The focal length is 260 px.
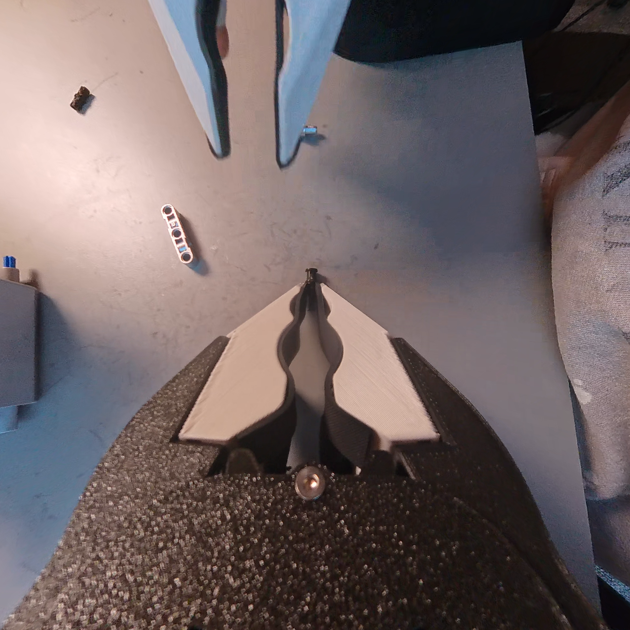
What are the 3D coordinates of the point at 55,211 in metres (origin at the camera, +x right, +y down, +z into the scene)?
(-0.161, -0.064, 0.164)

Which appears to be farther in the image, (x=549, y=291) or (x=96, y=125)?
(x=96, y=125)

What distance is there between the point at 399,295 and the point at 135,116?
8.19 inches

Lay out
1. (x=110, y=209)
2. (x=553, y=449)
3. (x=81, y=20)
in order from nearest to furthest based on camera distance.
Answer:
(x=553, y=449) < (x=110, y=209) < (x=81, y=20)

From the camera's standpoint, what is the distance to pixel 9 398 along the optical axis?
0.129m

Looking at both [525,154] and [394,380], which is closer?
[394,380]

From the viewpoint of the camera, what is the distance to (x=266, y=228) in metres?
0.162

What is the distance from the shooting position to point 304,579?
0.041 metres

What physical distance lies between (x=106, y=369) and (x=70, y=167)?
13.3 cm

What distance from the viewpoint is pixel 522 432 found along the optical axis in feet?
0.461

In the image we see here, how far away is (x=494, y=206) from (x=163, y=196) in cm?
20.5

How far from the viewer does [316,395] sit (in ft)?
0.476

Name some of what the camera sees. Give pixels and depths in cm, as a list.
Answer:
- small black pin [311, 274]: 15.3 cm
- grey table [409, 204]: 16.4 cm

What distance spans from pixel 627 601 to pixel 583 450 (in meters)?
0.172

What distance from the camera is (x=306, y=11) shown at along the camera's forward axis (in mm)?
84

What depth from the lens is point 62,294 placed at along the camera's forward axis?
0.155 meters

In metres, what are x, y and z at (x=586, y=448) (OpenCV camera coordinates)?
(0.147, 0.072, 0.143)

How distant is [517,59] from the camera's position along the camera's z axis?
18.0 cm
